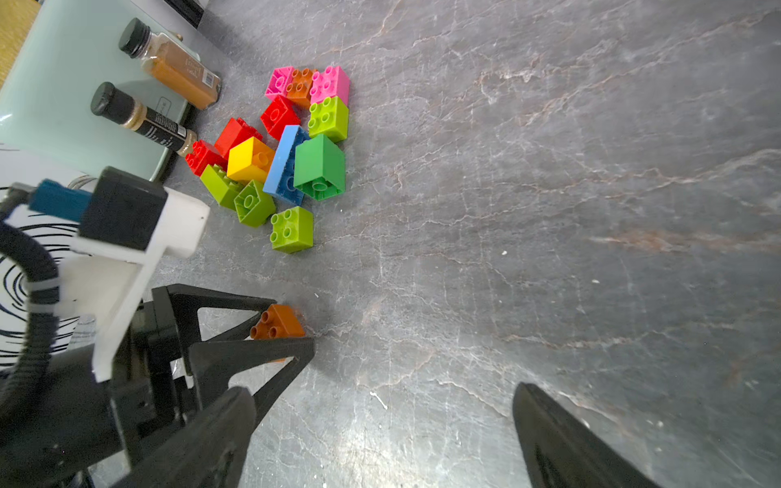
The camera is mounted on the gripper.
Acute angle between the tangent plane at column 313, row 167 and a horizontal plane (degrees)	1
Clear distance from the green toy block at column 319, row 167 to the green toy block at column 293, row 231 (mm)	13
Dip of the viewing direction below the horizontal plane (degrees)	59
